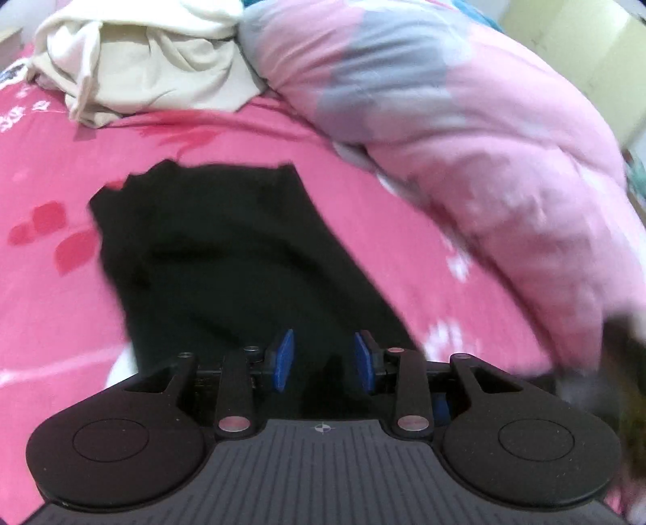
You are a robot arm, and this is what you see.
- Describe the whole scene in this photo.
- A gripper with dark jaws and blue pads reaches over a bed with a pink patterned sheet. A black garment lies on the sheet in front of it. Behind it are a cream cloth and a bunched-up pink and bluish-grey quilt.
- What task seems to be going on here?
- The gripper seems to be handling or folding a piece of clothing on a bed.
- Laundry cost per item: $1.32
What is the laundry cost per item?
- $1.32 per item
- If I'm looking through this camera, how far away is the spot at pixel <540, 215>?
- 10 in
